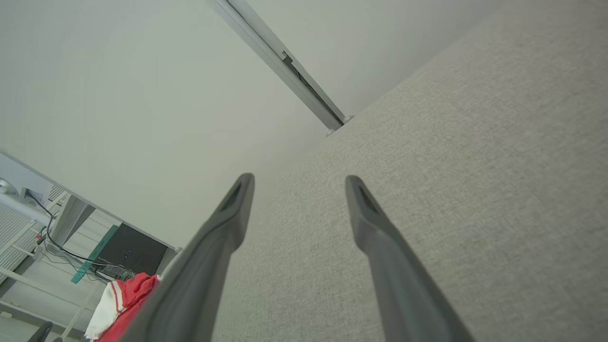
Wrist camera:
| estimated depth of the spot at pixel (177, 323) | 52 mm. |
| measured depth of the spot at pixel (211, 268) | 66 mm. |
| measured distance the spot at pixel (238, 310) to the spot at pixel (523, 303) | 268 mm. |
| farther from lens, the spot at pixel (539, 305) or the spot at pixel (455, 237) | The spot at pixel (455, 237). |
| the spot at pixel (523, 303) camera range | 119 mm. |
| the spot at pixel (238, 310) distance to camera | 273 mm. |
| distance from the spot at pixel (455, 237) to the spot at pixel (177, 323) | 176 mm. |
